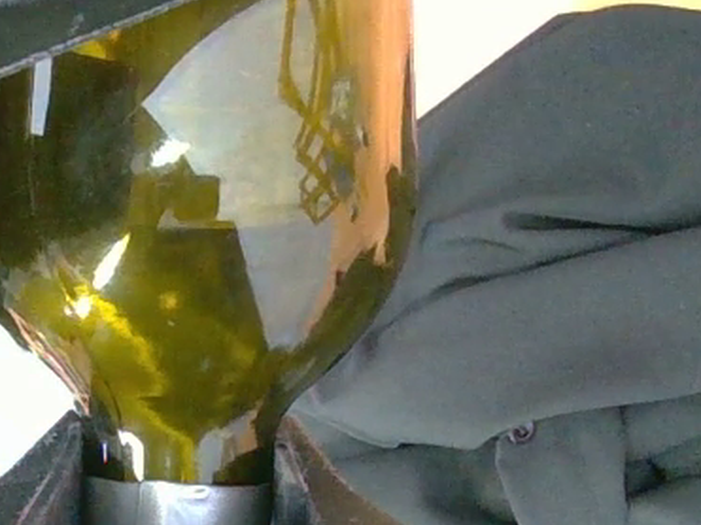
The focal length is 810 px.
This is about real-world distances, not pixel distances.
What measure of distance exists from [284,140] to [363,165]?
1.3 centimetres

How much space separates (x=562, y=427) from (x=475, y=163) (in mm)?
100

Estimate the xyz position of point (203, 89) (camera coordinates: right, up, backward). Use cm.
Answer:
(-1.8, 2.1, -10.0)

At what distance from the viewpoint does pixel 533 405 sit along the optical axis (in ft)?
0.903

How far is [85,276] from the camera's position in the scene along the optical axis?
0.102m

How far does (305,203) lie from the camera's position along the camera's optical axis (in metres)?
0.108

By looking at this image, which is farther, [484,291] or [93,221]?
[484,291]

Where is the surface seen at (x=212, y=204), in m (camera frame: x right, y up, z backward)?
(-0.018, 0.007, -0.102)

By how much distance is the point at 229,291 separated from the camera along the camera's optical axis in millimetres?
105

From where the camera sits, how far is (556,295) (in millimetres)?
284

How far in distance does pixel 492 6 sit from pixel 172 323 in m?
0.271

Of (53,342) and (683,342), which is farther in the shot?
(683,342)

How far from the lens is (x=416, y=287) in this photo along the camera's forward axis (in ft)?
1.033

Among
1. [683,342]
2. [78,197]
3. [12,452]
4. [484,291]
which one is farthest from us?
[12,452]

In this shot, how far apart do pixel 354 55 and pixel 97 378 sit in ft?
0.182

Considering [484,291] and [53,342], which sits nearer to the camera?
[53,342]

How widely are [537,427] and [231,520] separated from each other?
7.36 inches

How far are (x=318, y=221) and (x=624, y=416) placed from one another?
0.677 feet

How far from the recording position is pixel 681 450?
0.285 meters

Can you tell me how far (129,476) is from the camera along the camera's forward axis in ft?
0.363

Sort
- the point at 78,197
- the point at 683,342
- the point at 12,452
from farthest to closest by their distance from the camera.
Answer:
1. the point at 12,452
2. the point at 683,342
3. the point at 78,197

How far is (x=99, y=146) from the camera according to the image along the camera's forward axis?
9.9 centimetres

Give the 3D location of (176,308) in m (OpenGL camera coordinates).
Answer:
(-0.023, -0.006, -0.104)
